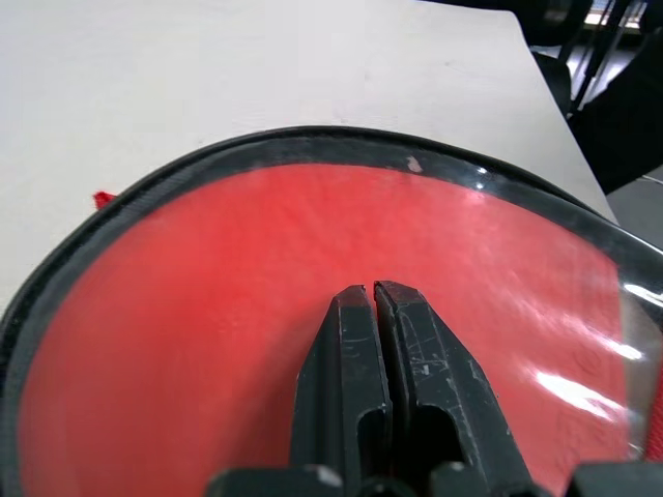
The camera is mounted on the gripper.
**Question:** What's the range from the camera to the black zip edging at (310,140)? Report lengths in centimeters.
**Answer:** about 15.6 centimeters

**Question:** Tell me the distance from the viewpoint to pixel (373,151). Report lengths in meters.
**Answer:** about 0.157 meters

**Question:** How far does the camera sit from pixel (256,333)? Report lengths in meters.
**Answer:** about 0.106 meters

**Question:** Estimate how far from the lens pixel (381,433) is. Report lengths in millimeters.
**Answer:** about 61 millimeters

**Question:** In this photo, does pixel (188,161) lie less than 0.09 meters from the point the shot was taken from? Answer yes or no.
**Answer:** no

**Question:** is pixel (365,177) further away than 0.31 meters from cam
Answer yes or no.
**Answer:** no

